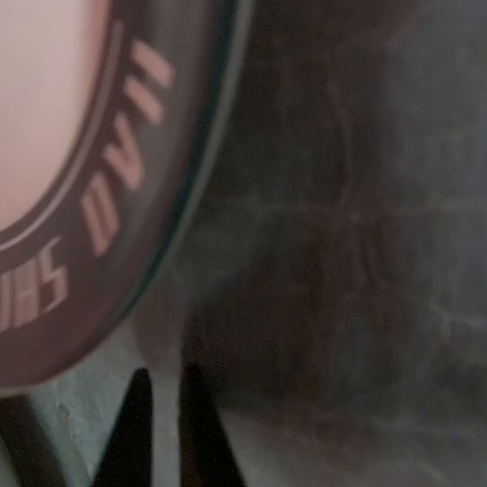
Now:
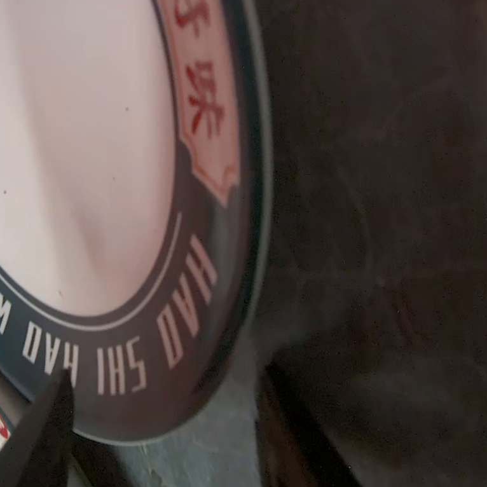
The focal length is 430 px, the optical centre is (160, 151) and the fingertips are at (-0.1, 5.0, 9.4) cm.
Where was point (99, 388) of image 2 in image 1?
[2, 323]
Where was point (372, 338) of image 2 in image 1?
[330, 279]
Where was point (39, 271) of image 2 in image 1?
out of view
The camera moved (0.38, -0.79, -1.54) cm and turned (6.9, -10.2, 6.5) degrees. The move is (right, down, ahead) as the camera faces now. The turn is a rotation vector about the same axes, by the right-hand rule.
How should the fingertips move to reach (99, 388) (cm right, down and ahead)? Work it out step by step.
In image 1: (2, 323)
Lens distortion: small
Corrected for the turn = (2, 323) rotated by (-6.9, 10.2, -6.5) degrees = (101, 390)
Disparity in x = 101 - 99 = 2 px, too small to triangulate
Depth by eye ≈ 10.7 cm
Right of the camera ≈ -1.5 cm
Down from the camera ≈ 5.5 cm
Offset = (right, down, depth) - fingertips = (-1.5, 5.5, 10.7) - (-0.1, 5.0, 9.4) = (-1.4, 0.5, 1.3) cm
Between the fingers? maybe
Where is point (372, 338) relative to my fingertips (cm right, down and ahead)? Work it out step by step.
In image 1: (330, 279)
Lens distortion: small
Corrected for the turn = (330, 279) rotated by (-6.9, 10.2, -6.5) degrees = (456, 326)
Disparity in x = 456 - 372 = 84 px
Pixels from centre = 456 - 160 = 296 px
Depth = (focal length × move right - pixels from centre × move ahead) / disparity = (430 × 0.38 - 296 × (-1.54)) / 84 = (163.4 - (-455.84)) / 84 = 619.24 / 84 = 7.4 cm
Right of the camera ≈ 3.7 cm
Down from the camera ≈ 3.0 cm
Offset = (right, down, depth) - fingertips = (3.7, 3.0, 7.4) - (-0.1, 5.0, 9.4) = (3.8, -2.0, -2.0) cm
Between the fingers? no
